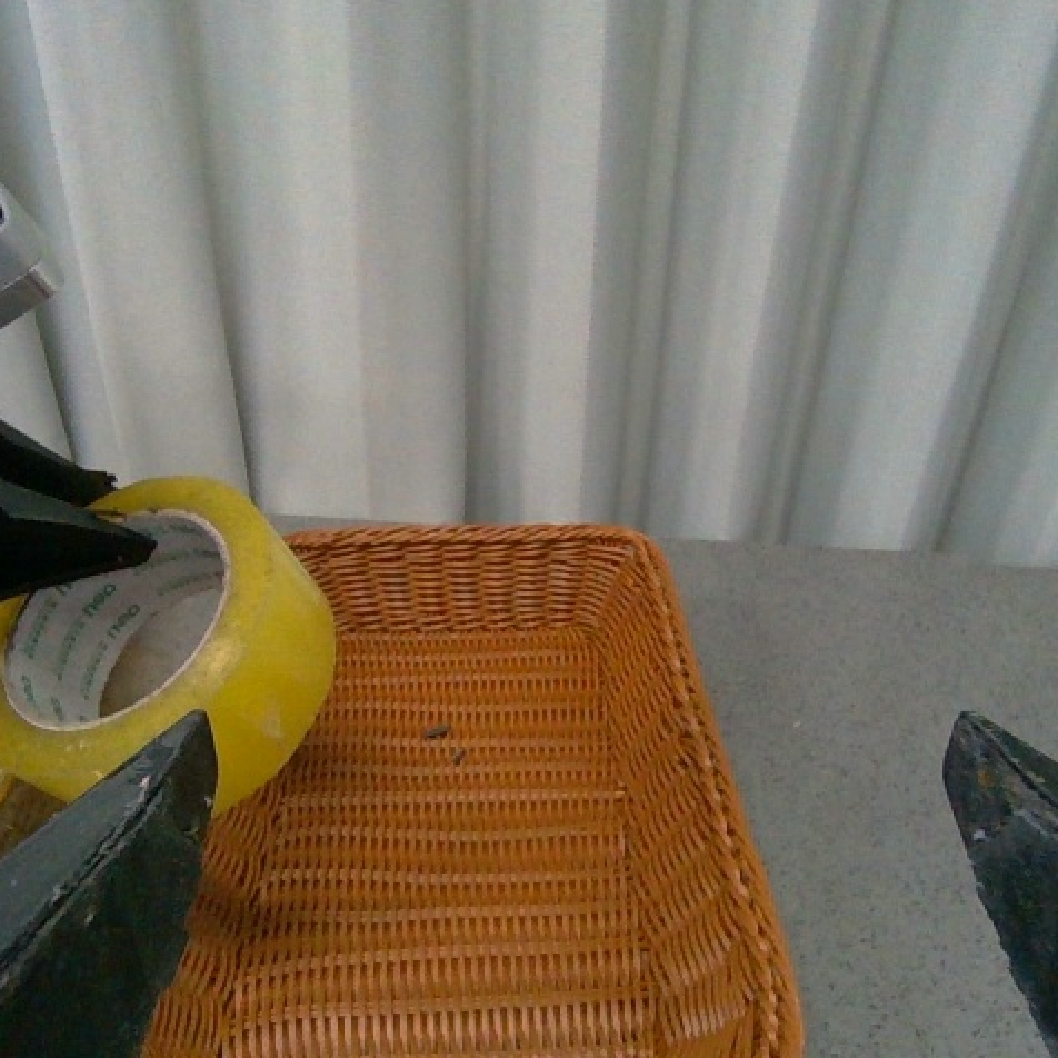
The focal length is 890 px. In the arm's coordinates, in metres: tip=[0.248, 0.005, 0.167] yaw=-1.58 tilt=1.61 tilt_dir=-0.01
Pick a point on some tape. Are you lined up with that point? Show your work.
Tape: pixel (85, 667)
Going straight down, the gripper lands: below the picture
Offset right in the picture ≈ -0.161 m
Offset up in the picture ≈ 0.185 m
Picture right, in the arm's axes = (cos(yaw), sin(yaw)) = (cos(-1.58), sin(-1.58)) = (-0.009, -1.000)
Picture up, in the arm's axes = (-sin(yaw), cos(yaw)) = (1.000, -0.009)
Move = offset right × picture right + offset up × picture up = -0.161 × (-0.009, -1.000) + 0.185 × (1.000, -0.009) = (0.186, 0.159) m
Target = tip + move = (0.248, 0.005) + (0.186, 0.159) = (0.434, 0.164) m
Length of the move = √(0.186² + 0.159²) = 0.245 m
Lined up (within 0.02 m)? 0.245 ≥ 0.02, so no
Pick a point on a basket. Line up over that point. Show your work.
Basket: pixel (501, 859)
Going straight down, the gripper lands: below the picture
Offset right in the picture ≈ -0.010 m
Offset up in the picture ≈ 0.211 m
Picture right, in the arm's axes = (cos(yaw), sin(yaw)) = (cos(-1.58), sin(-1.58)) = (-0.009, -1.000)
Picture up, in the arm's axes = (-sin(yaw), cos(yaw)) = (1.000, -0.009)
Move = offset right × picture right + offset up × picture up = -0.010 × (-0.009, -1.000) + 0.211 × (1.000, -0.009) = (0.211, 0.008) m
Target = tip + move = (0.248, 0.005) + (0.211, 0.008) = (0.459, 0.013) m
Length of the move = √(0.211² + 0.008²) = 0.211 m
Already lined up (within 0.02 m)? 0.211 ≥ 0.02, so no
